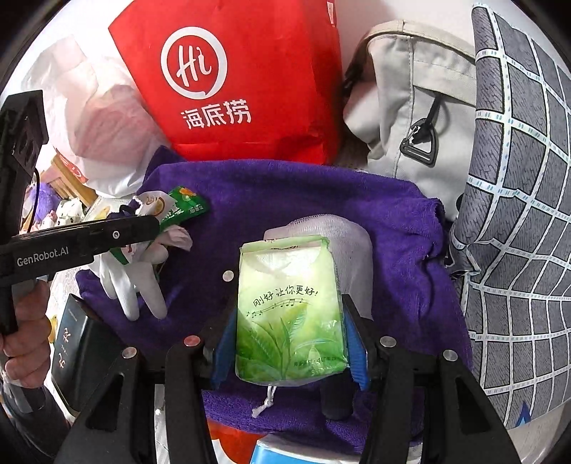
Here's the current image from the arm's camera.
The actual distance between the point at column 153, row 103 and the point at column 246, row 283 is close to 263 mm.
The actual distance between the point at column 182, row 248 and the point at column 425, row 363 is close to 208 mm.
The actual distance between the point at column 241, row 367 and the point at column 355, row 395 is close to 73 mm.
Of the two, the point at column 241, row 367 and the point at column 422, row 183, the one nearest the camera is the point at column 241, row 367.
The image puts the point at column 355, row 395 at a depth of 106 mm.
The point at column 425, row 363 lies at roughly 64 mm from the camera.
